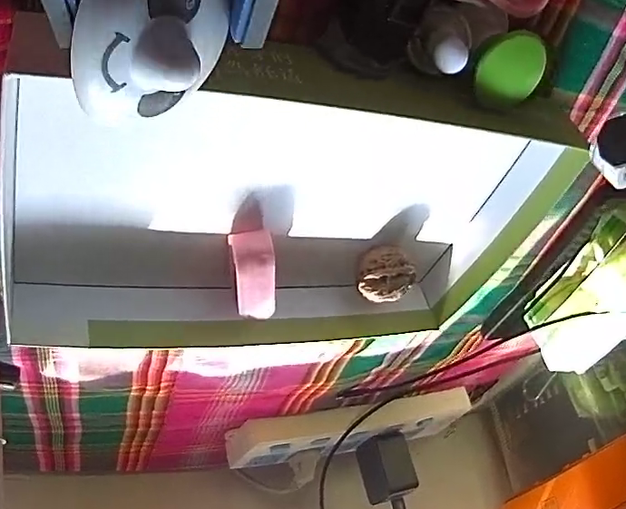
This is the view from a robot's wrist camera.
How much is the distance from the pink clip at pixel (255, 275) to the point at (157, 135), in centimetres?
8.1

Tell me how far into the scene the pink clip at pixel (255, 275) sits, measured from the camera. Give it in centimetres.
24.9

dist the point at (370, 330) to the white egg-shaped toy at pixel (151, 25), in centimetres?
24.3

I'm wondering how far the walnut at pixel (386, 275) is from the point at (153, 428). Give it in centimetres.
26.4

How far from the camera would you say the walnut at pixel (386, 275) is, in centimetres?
29.3

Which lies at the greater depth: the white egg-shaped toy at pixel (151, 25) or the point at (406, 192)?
point at (406, 192)

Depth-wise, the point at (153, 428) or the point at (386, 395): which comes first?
point at (153, 428)

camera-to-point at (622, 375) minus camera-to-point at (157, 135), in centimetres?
40.9

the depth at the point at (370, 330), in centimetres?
31.3

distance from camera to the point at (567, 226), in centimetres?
36.9

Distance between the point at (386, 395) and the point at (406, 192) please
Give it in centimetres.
30.3

